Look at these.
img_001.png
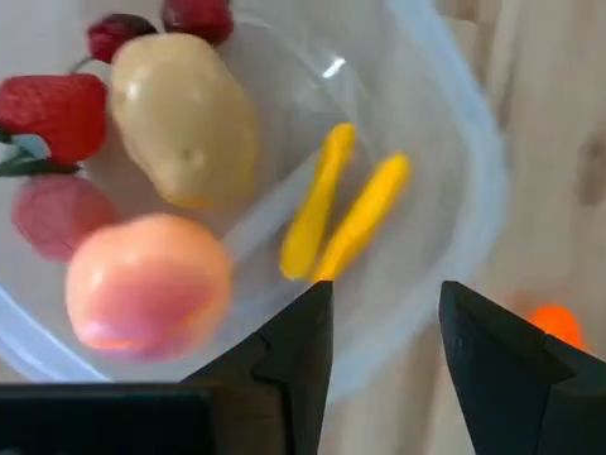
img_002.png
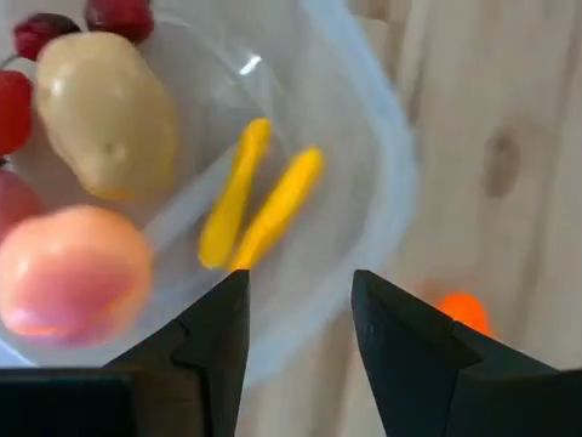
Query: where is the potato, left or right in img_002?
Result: Left.
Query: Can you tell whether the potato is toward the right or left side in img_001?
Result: Left.
